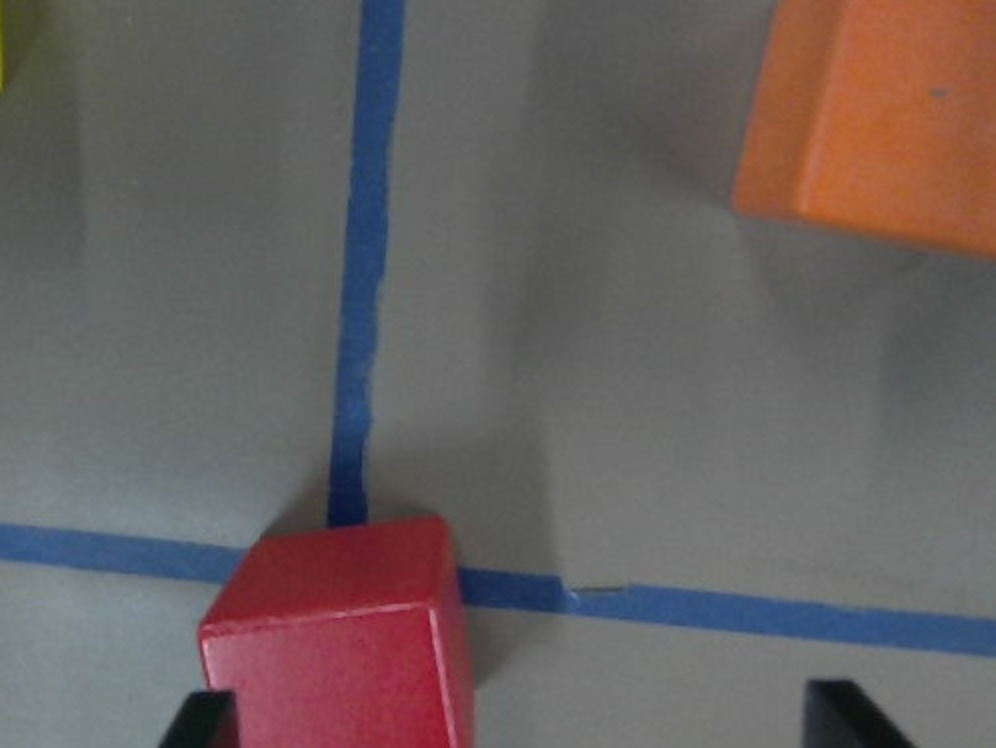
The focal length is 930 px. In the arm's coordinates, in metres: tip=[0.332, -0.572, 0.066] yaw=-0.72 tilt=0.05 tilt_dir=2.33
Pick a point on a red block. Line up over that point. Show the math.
Red block: at (339, 677)
Spot straight below the gripper: (508, 572)
Gap right in the image: about -0.035 m
Gap up in the image: about -0.005 m
Image right, in the arm's axes = (cos(yaw), sin(yaw)) = (cos(-0.72), sin(-0.72)) = (0.752, -0.659)
Image up, in the arm's axes = (-sin(yaw), cos(yaw)) = (0.659, 0.752)
Move = gap right * image right + gap up * image up = -0.035 * (0.752, -0.659) + (-0.005) * (0.659, 0.752) = (-0.030, 0.019) m
Goal = tip + move = (0.332, -0.572) + (-0.030, 0.019) = (0.302, -0.553) m
Distance to move = sqrt((-0.030)^2 + 0.019^2) = 0.036 m
Lined up already (within 0.02 m)? 0.036 >= 0.02, so no
